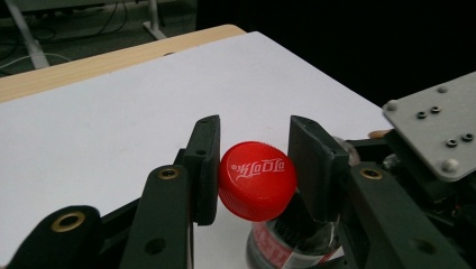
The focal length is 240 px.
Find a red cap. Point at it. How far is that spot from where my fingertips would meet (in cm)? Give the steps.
Where the fingertips would meet: pixel (259, 138), depth ≈ 11.2 cm
Red cap: pixel (256, 182), depth ≈ 9.3 cm
Forward = object depth - fingertip depth = 9.3 - 11.2 = -1.9 cm
Right of the fingertips ≈ -0.3 cm
Down from the fingertips ≈ 1.6 cm
Straight-line distance = sqrt(forward^2 + right^2 + down^2) = sqrt((-1.9)^2 + (-0.3)^2 + 1.6^2) = 2.5 cm
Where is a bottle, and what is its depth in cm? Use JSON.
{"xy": [293, 242], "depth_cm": 15.2}
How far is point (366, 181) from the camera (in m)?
0.070
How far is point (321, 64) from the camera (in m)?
0.953
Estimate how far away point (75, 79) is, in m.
0.441
